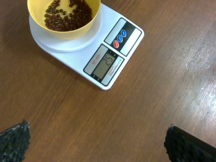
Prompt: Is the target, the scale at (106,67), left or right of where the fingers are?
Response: Right

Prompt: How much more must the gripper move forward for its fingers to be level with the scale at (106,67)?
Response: About 19.8 centimeters

